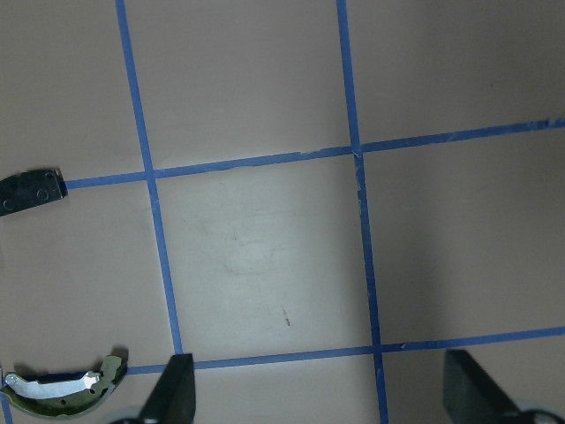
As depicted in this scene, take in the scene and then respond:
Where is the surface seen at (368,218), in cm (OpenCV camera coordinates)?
(9.6, 0.6, 47.1)

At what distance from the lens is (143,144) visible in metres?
0.47

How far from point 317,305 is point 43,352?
35.2cm

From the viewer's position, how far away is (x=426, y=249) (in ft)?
1.55

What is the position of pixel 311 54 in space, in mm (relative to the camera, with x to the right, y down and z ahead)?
(29, -175, 449)

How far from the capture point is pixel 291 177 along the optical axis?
1.541ft

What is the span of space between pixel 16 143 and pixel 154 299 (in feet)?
0.81

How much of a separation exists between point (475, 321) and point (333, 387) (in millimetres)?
187

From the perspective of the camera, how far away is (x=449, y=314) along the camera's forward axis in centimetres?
48.2

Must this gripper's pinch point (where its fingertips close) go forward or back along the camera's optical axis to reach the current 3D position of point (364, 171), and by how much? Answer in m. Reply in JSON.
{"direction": "forward", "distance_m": 0.304}

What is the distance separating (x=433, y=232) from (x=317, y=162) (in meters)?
0.16

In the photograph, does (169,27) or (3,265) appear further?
(3,265)

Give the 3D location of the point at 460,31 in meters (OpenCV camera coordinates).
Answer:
(0.188, -0.195, 0.437)

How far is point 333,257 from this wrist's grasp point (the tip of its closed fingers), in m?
0.32

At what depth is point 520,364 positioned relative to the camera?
48.6cm

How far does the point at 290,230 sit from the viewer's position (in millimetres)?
478

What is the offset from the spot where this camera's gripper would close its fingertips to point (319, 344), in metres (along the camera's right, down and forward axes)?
(0.029, 0.100, 0.336)

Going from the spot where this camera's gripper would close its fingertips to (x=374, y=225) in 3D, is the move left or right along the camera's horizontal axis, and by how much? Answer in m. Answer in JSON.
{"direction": "right", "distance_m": 0.091}

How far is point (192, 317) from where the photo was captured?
1.641 feet

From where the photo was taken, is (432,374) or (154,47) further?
(432,374)

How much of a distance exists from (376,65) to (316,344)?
1.083 ft

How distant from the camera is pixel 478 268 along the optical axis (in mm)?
473

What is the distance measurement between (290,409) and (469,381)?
0.43 m

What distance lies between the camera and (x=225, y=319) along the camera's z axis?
498 millimetres
